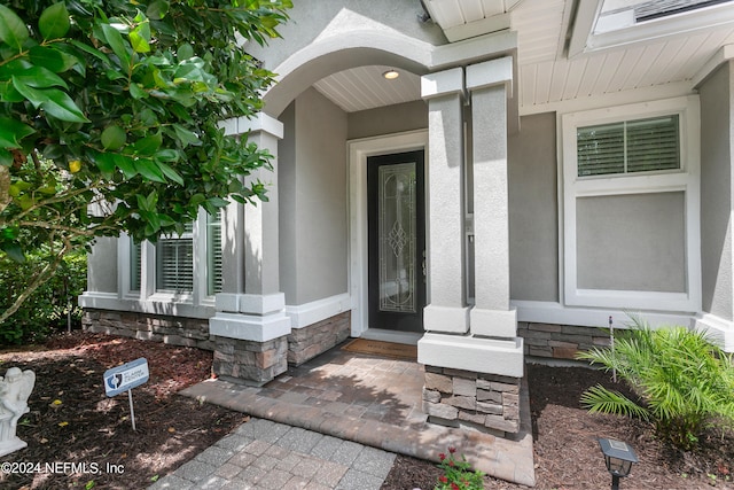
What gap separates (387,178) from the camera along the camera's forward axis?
476 cm

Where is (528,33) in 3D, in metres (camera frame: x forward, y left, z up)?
(2.66, -1.26, 1.65)

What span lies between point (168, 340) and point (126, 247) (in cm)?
150

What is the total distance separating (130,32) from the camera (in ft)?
3.38

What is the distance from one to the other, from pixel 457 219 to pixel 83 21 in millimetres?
2215

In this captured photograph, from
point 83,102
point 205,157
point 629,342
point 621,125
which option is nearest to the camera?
point 83,102

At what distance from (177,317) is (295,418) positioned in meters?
2.60

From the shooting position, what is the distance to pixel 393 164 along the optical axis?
4.70 m

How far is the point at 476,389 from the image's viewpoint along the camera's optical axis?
7.98 ft

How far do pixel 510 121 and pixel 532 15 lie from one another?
115 cm

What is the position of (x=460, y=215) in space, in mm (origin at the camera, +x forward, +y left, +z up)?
(2555, -704, 225)

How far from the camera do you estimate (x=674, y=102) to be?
330 cm

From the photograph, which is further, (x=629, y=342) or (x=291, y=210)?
(x=291, y=210)

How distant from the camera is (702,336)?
264 centimetres

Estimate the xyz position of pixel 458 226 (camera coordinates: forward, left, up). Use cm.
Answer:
(254, -68, 14)

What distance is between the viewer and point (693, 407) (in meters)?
2.07

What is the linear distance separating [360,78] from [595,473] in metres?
4.02

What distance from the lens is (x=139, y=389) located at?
3186mm

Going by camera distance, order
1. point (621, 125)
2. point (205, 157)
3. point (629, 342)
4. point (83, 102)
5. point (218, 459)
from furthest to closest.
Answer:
point (621, 125), point (629, 342), point (218, 459), point (205, 157), point (83, 102)

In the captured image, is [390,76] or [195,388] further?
[390,76]

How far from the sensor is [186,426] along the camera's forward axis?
2.62 metres

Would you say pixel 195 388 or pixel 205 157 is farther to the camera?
pixel 195 388

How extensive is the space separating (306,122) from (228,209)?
1.39 m
